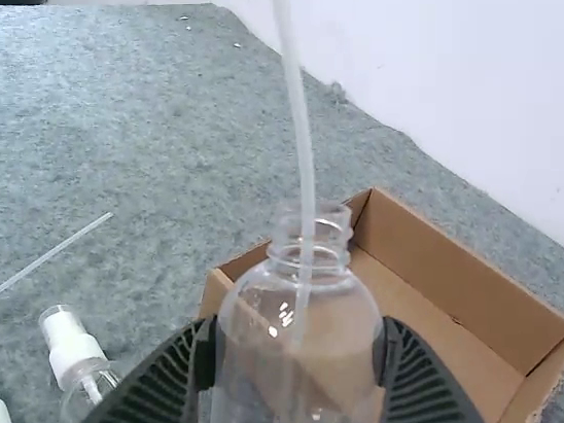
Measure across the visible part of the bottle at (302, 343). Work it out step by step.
True size ≈ 4.1 cm
Endpoints: (216, 339), (373, 348)
Size in pixels = √((373 - 216)² + (348 - 339)²) = 157 px
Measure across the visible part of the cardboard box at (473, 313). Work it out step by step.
True size ≈ 15.6 cm
Endpoints: (371, 189), (546, 402)
Size in pixels = √((546 - 371)² + (402 - 189)²) = 276 px
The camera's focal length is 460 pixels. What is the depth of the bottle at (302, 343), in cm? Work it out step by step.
Distance = focal length · true size / size in pixels = 460 · 4.1 / 157 = 12.0 cm
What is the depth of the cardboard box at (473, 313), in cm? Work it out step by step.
Distance = focal length · true size / size in pixels = 460 · 15.6 / 276 = 26.0 cm
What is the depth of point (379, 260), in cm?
32.7
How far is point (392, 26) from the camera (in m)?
0.463
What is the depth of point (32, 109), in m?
0.353
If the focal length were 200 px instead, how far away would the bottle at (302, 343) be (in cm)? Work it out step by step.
Distance = focal length · true size / size in pixels = 200 · 4.1 / 157 = 5.2 cm
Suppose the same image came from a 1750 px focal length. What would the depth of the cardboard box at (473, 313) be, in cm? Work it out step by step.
Distance = focal length · true size / size in pixels = 1750 · 15.6 / 276 = 98.9 cm
